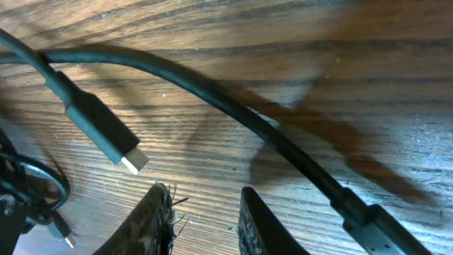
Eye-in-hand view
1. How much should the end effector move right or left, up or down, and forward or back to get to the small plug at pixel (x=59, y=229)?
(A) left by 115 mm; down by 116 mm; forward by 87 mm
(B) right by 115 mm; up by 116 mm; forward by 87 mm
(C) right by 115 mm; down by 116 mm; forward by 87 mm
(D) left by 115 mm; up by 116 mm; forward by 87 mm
A
